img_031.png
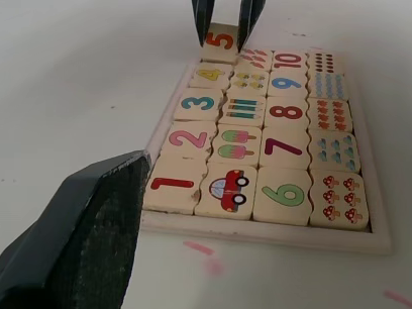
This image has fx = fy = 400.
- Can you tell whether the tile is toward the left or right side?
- right
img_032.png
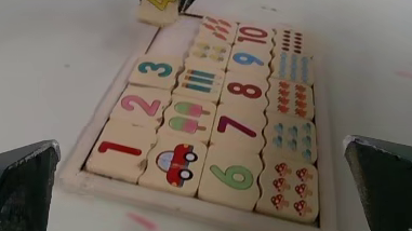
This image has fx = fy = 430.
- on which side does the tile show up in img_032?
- left
